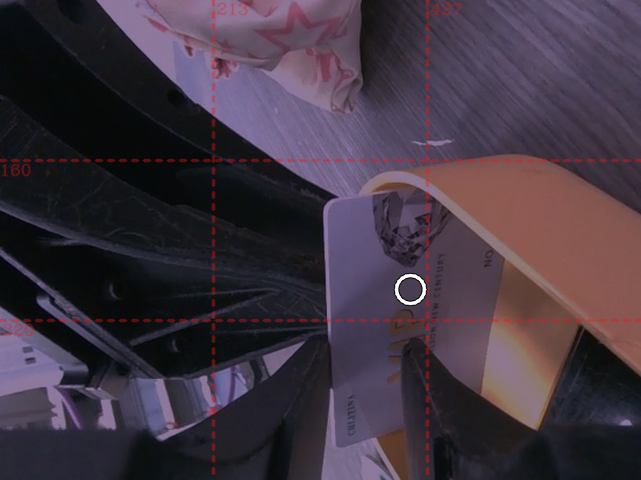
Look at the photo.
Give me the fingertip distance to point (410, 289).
28 millimeters

